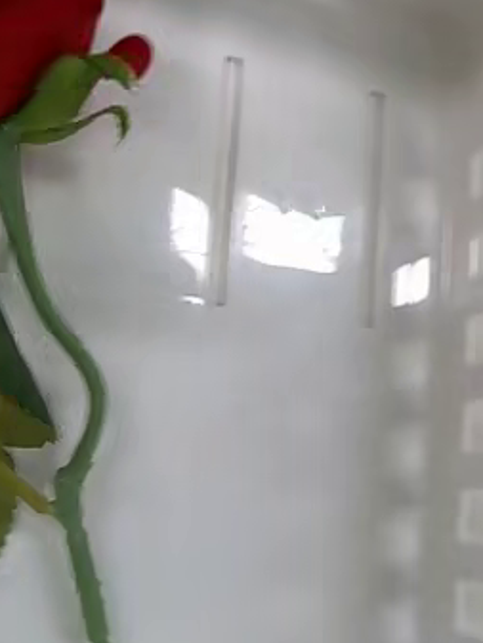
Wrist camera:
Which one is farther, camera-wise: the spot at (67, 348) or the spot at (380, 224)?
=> the spot at (380, 224)
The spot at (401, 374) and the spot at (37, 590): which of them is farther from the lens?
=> the spot at (401, 374)
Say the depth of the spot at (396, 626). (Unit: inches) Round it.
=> 8 in
